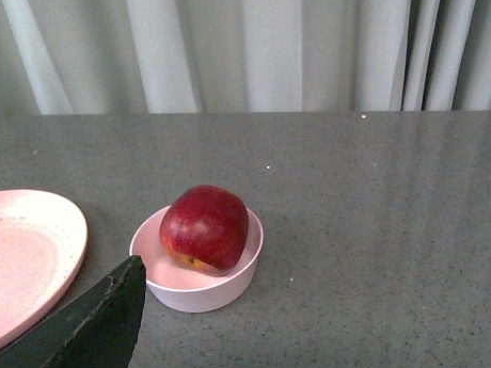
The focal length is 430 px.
| the apple grasp width (m) | 0.077 |
